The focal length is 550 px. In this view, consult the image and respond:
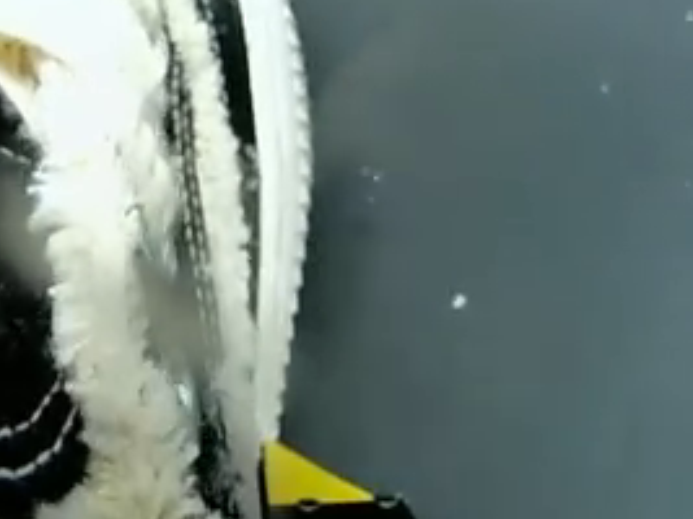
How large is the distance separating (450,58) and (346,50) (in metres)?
0.031

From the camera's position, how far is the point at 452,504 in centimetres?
16.9

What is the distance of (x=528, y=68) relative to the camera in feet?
0.513

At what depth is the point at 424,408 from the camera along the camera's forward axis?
16.6cm

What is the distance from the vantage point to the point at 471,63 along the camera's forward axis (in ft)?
0.511

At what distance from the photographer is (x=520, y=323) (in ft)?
0.536

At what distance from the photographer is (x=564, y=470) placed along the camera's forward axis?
0.168m

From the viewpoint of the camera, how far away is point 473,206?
6.30 inches

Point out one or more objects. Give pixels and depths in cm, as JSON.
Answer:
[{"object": "dark counter", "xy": [639, 79], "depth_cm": 15.7}]

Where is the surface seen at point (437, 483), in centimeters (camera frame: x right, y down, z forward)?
(3.2, 7.2, 16.8)

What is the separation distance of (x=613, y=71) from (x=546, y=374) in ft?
0.323

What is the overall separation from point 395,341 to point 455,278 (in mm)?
26

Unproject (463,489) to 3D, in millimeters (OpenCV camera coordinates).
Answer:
(41, 75, 169)

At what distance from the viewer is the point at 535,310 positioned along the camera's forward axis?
0.163 metres
